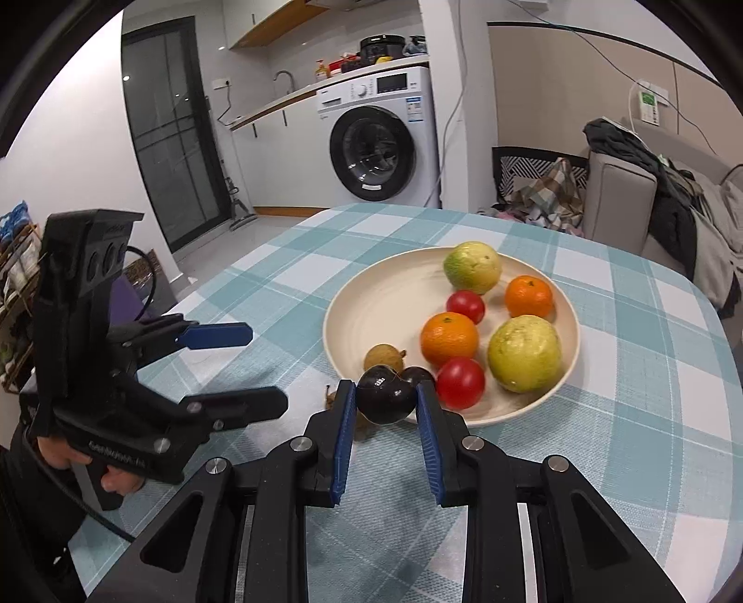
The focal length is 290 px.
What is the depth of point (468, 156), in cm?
99.0
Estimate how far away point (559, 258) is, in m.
0.294
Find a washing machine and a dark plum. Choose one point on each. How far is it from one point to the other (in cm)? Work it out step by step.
Washing machine: at (379, 144), depth ≈ 133.6 cm
Dark plum: at (386, 394), depth ≈ 11.3 cm
Offset in the image plane ≈ 99.3 cm
Depth offset = 133.6 - 11.3 = 122.3 cm
Total distance = √(offset in the image plane² + depth offset²) = √(99.3² + 122.3²) = 157.5 cm
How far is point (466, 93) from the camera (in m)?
0.824
